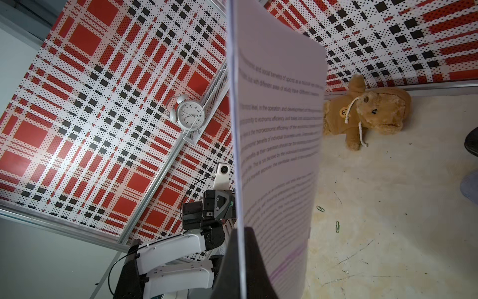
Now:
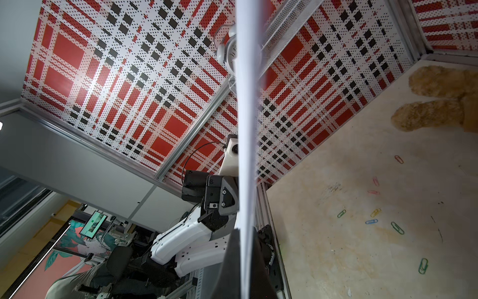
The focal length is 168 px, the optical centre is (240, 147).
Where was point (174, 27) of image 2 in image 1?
[133, 103]
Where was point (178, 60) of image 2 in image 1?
[137, 126]
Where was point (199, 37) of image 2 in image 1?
[154, 107]
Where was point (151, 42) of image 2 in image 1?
[113, 116]
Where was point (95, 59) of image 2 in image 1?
[58, 136]
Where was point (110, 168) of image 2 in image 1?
[63, 245]
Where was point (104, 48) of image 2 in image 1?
[68, 126]
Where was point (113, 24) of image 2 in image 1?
[79, 107]
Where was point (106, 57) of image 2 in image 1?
[70, 133]
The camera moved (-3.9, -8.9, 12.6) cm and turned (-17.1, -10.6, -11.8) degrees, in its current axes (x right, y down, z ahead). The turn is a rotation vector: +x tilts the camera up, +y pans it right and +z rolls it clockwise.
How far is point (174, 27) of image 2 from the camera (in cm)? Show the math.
Match in image 1: (133, 103)
Lens distortion: small, but non-square pixels can throw off triangulation
Depth by eye ≈ 50.7 cm
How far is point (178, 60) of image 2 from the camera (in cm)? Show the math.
Match in image 1: (137, 126)
Lens distortion: small, but non-square pixels can throw off triangulation
Depth by eye ≈ 55.3 cm
